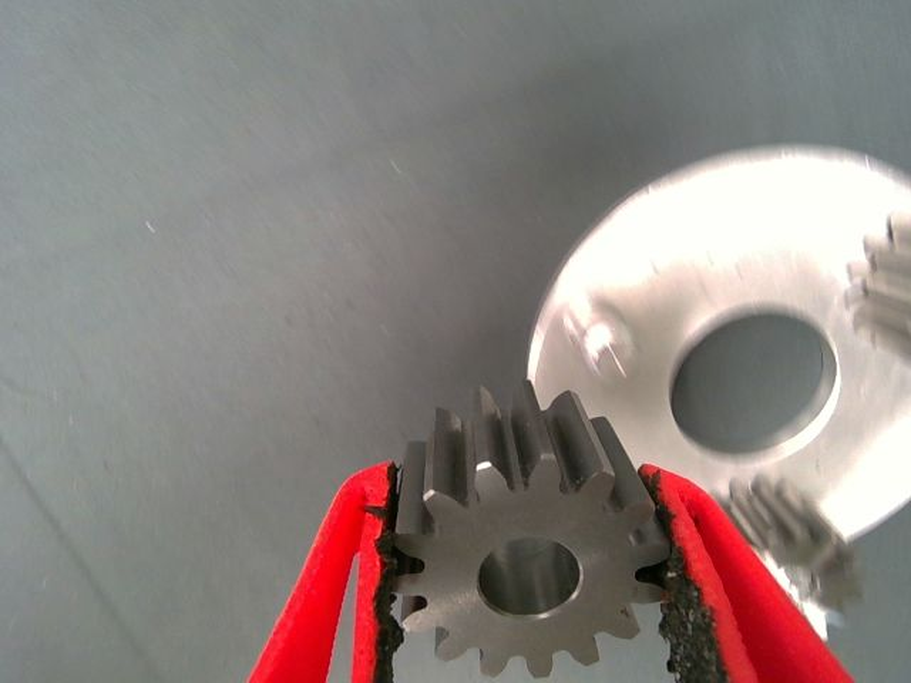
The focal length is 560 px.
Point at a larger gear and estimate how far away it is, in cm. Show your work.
Location: (527, 527)
Edge pixels: (396, 530), (659, 530)
Span in the image = 659 - 396 = 263 px
Real span ≈ 3.8 cm
Depth = focal length · real span / span in the image = 560 · 3.8 / 263 = 8.1 cm
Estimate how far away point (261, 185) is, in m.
0.162
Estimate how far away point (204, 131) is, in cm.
15.8
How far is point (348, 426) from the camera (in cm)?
18.8
